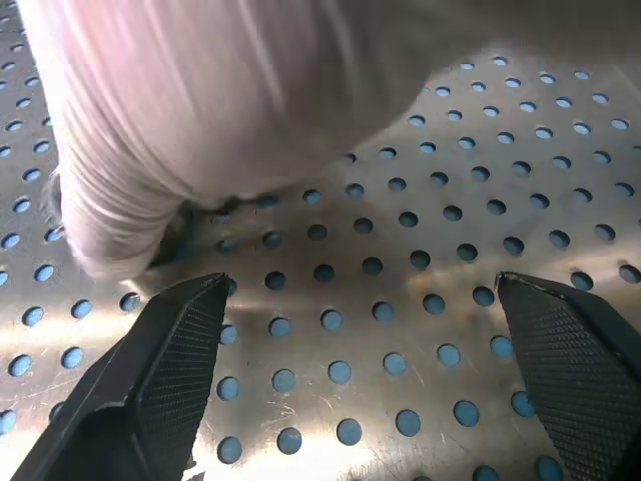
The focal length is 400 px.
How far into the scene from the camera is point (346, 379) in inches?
4.42

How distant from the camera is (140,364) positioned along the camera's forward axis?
62 mm

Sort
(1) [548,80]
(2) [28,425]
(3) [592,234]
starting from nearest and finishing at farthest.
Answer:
(2) [28,425]
(3) [592,234]
(1) [548,80]

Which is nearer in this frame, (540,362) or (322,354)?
(540,362)

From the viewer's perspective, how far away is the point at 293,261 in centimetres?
13.2

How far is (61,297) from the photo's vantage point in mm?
124

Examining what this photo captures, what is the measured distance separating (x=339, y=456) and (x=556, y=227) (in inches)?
4.01

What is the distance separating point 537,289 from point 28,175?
178mm

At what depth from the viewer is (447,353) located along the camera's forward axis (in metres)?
0.115

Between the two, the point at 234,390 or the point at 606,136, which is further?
the point at 606,136

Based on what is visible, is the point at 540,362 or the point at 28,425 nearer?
the point at 540,362

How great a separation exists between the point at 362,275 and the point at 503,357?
4.7 cm

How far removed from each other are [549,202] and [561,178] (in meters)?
0.013

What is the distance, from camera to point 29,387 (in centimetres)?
10.9

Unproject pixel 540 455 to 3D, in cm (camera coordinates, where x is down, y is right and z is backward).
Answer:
(5.4, 5.7, -9.9)

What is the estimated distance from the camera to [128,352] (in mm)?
65

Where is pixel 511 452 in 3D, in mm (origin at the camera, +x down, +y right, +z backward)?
(54, 50, -100)

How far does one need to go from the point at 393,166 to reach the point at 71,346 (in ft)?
0.398

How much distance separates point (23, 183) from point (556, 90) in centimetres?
22.0

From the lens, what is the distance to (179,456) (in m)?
0.071

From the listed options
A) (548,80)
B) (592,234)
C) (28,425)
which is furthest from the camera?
(548,80)

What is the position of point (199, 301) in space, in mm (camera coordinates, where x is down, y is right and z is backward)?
(13, -24, -82)

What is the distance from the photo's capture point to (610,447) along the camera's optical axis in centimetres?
6.4
